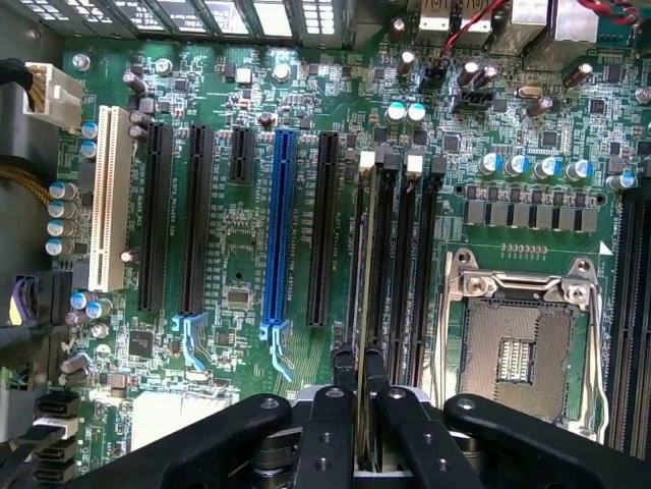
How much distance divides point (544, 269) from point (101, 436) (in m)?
0.23

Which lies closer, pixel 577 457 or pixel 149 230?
pixel 577 457

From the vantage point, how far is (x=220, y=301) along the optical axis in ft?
0.65

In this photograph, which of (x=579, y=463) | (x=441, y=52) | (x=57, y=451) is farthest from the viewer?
(x=57, y=451)

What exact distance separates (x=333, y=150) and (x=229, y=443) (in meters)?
0.14

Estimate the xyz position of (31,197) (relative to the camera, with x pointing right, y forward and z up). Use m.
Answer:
(-0.141, 0.191, 0.025)

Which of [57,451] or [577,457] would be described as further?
[57,451]

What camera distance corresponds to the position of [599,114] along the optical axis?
18.8 cm

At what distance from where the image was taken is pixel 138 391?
20.0cm

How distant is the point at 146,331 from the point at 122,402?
39 mm

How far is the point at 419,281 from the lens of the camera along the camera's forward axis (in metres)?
0.19

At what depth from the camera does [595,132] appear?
0.19m

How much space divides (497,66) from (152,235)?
0.18 meters

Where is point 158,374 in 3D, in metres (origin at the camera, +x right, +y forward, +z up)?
(-0.084, 0.200, -0.063)

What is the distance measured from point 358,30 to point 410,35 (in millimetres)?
25

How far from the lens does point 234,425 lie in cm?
9.1

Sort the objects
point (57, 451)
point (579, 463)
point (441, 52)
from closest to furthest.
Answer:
point (579, 463)
point (441, 52)
point (57, 451)

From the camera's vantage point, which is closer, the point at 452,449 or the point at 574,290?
the point at 452,449

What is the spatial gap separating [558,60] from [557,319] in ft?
0.39

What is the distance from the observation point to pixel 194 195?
0.19 metres

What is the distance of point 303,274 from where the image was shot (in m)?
0.20

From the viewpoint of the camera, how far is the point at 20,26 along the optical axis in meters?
0.18

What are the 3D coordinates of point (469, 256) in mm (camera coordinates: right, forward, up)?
(69, 190, -3)
